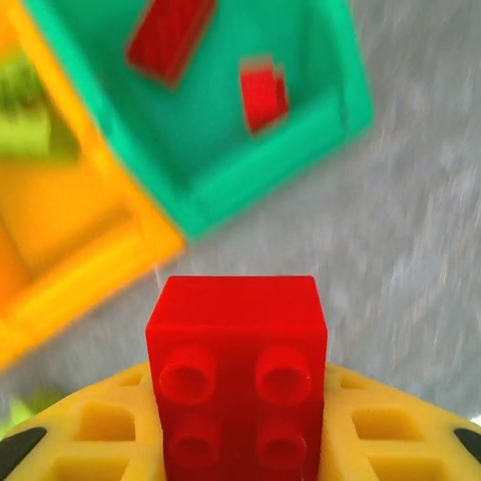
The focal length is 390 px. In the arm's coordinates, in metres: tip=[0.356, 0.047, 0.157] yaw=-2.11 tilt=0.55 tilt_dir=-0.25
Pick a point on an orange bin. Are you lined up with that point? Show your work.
Orange bin: at (28, 245)
Spot straight below the gripper: (249, 384)
Error right in the picture ≈ -0.173 m
Error up in the picture ≈ 0.042 m
Picture right, in the arm's axes = (cos(yaw), sin(yaw)) = (cos(-2.11), sin(-2.11)) = (-0.513, -0.858)
Picture up, in the arm's axes = (-sin(yaw), cos(yaw)) = (0.858, -0.513)
Move = error right × picture right + error up × picture up = -0.173 × (-0.513, -0.858) + 0.042 × (0.858, -0.513) = (0.125, 0.127) m
New position = tip + move = (0.356, 0.047) + (0.125, 0.127) = (0.481, 0.174) m
Length of the move = √(0.125² + 0.127²) = 0.178 m
Lined up (within 0.02 m)? 0.178 ≥ 0.02, so no
